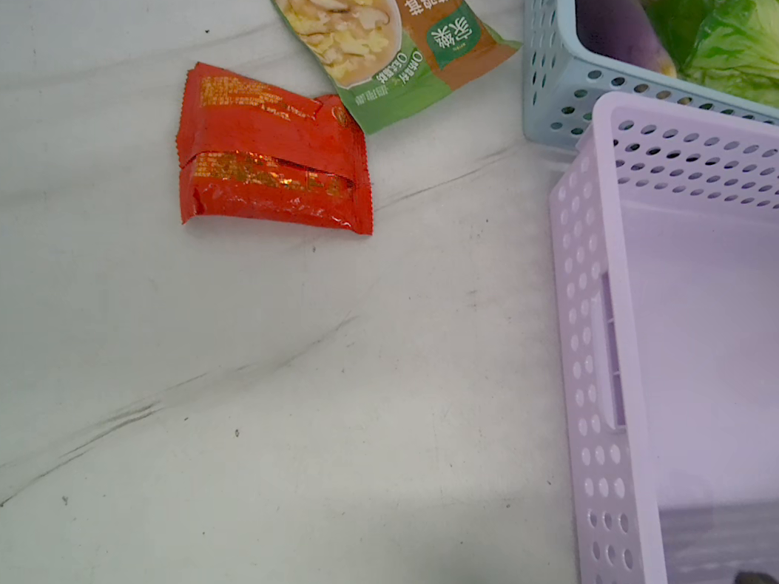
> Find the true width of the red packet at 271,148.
~10 cm
